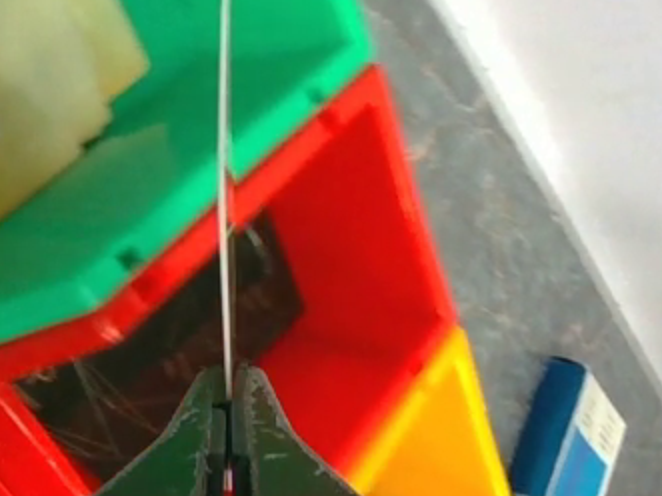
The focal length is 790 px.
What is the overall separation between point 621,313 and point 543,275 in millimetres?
177

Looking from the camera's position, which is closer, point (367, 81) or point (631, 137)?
point (367, 81)

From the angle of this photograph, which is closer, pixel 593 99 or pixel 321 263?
pixel 321 263

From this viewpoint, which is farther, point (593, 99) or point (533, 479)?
point (533, 479)

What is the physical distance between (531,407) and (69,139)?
1.442 feet

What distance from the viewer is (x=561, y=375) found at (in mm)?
599

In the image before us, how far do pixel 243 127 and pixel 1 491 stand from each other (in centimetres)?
13.3

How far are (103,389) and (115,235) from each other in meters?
0.100

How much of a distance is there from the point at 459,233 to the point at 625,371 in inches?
13.70

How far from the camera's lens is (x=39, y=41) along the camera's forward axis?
0.814 feet

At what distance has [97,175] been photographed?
246 millimetres

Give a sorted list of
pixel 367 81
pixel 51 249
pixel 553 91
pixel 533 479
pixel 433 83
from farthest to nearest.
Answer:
pixel 533 479
pixel 553 91
pixel 433 83
pixel 367 81
pixel 51 249

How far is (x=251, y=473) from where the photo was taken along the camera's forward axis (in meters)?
0.092

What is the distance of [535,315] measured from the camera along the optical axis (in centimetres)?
59.1

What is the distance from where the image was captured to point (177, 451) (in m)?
0.098

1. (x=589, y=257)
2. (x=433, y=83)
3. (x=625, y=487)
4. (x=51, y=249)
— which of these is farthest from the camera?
(x=625, y=487)

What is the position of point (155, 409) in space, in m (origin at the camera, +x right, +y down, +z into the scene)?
(-0.070, 0.063, 0.301)

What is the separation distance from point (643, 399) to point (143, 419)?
2.115 feet

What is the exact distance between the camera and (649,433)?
839 millimetres

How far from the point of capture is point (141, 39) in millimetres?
290

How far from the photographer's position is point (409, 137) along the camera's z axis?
1.457 feet

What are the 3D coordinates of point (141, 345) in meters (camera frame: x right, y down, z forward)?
(-0.073, 0.037, 0.294)

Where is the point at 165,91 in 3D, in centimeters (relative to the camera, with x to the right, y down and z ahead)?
(-6.2, -5.9, 29.2)
